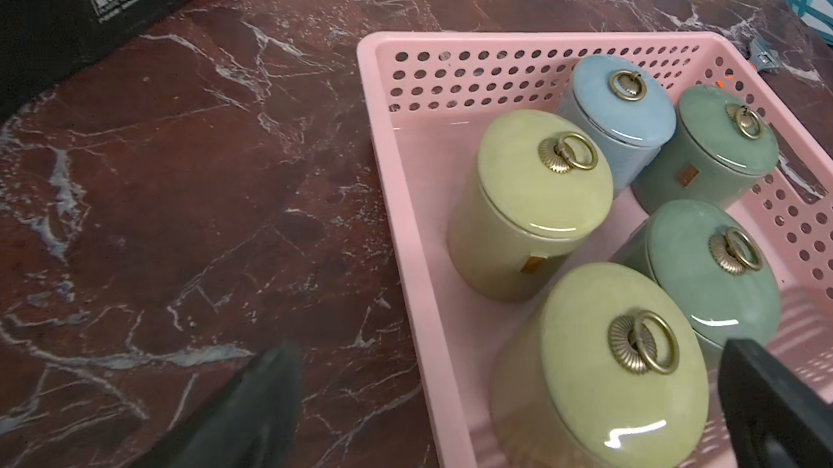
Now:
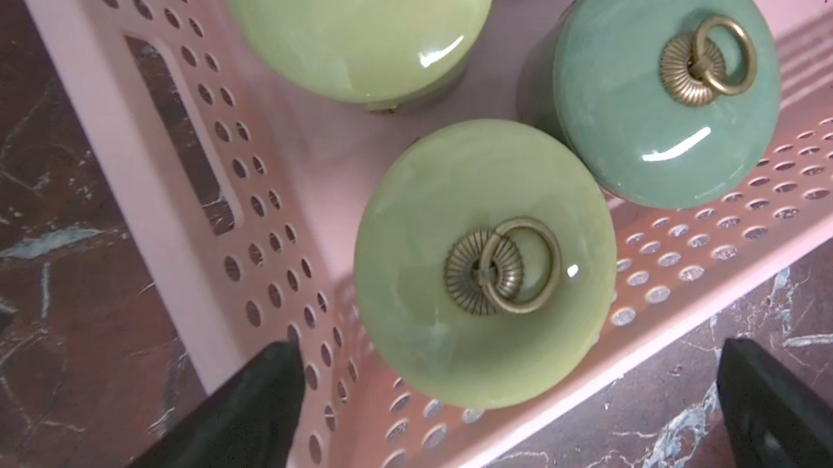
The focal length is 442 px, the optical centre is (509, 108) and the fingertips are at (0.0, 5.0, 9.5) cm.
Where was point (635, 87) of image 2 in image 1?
[698, 257]
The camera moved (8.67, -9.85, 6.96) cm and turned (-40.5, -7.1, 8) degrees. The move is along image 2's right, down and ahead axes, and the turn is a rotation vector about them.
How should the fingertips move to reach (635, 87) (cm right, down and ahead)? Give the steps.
Same point in image 1: (698, 257)
Lens distortion: small, but non-square pixels can throw off triangulation
Estimated depth: about 13.6 cm
Right of the camera = (x - centre x) * depth / focal length = (635 - 509) * 13.6 / 442 = 3.9 cm
Down from the camera = (y - centre y) * depth / focal length = (87 - 108) * 13.6 / 442 = -0.6 cm
Offset = (right, down, depth) - fingertips = (3.9, -0.6, 13.6) - (0.0, 5.0, 9.5) = (3.9, -5.6, 4.1) cm
Between the fingers? no
